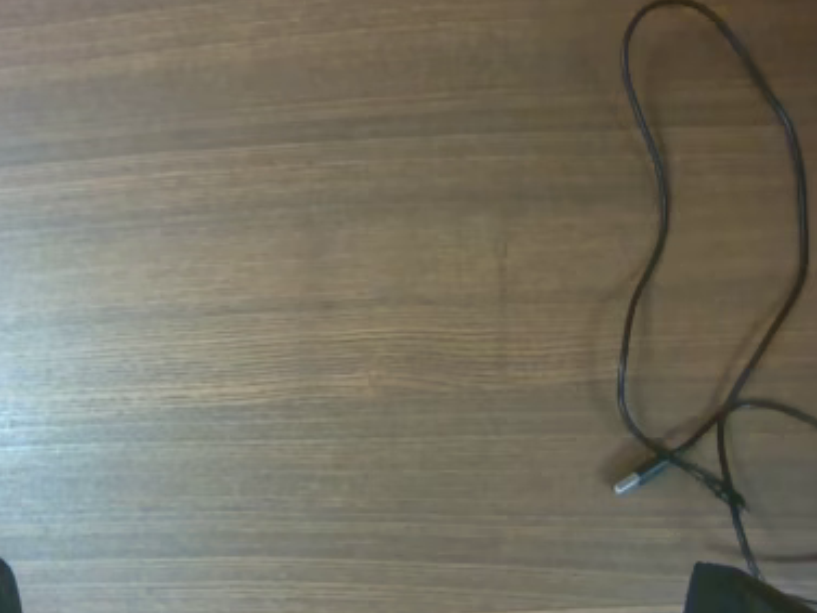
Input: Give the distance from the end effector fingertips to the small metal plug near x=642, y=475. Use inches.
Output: 12.6
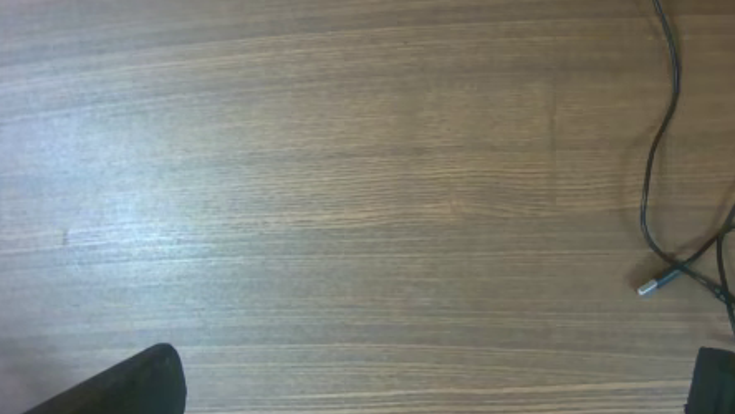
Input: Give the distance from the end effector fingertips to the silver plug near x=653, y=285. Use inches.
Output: 12.6
